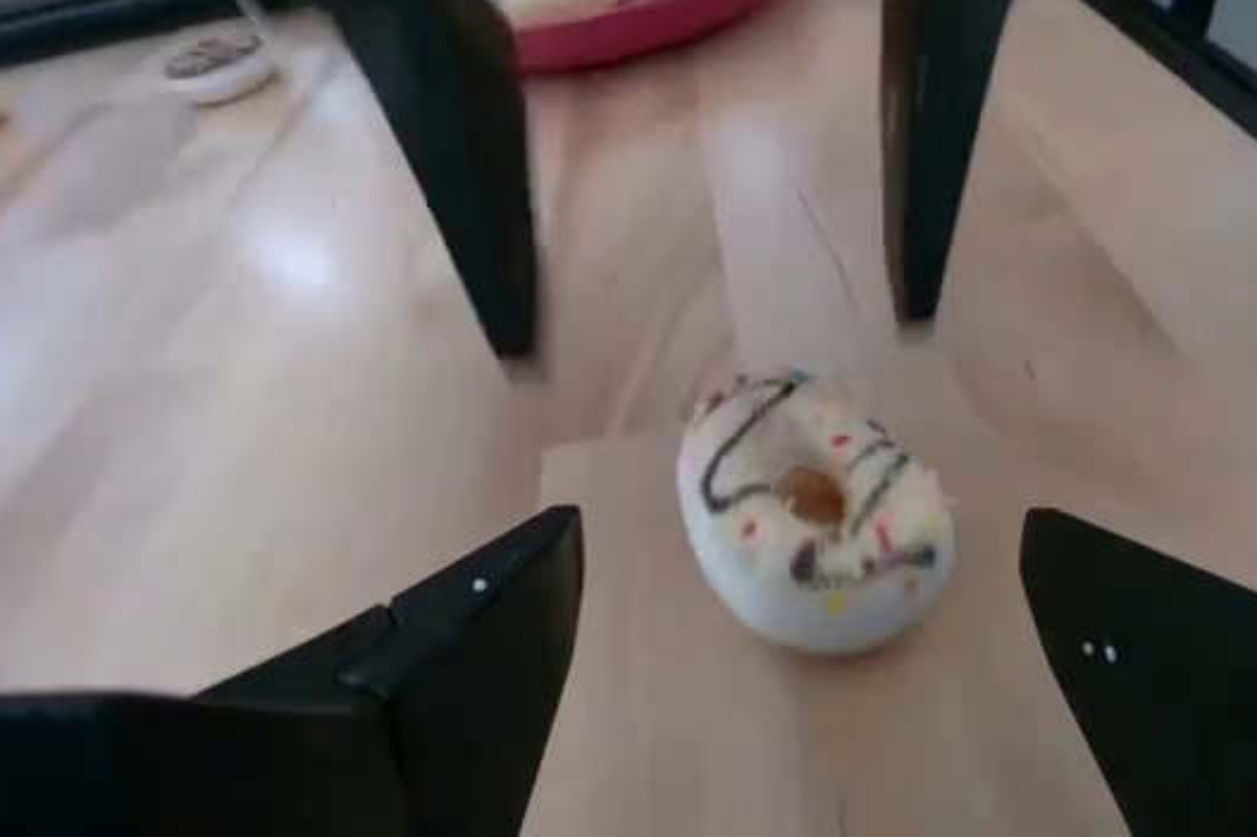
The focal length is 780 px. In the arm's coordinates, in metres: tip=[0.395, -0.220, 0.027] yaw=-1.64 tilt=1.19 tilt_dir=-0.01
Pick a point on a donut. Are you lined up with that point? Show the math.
Donut: pixel (814, 511)
Going straight down, the gripper lands at: (810, 550)
Gap right in the image: about 0.001 m
Gap up in the image: about 0.008 m
Image right, in the arm's axes = (cos(yaw), sin(yaw)) = (cos(-1.64), sin(-1.64)) = (-0.069, -0.998)
Image up, in the arm's axes = (-sin(yaw), cos(yaw)) = (0.998, -0.069)
Move = gap right * image right + gap up * image up = 0.001 * (-0.069, -0.998) + 0.008 * (0.998, -0.069) = (0.008, -0.002) m
Goal = tip + move = (0.395, -0.220) + (0.008, -0.002) = (0.403, -0.222) m
Length of the move = sqrt(0.008^2 + (-0.002)^2) = 0.008 m
Lined up (within 0.02 m)? 0.008 < 0.02, so yes
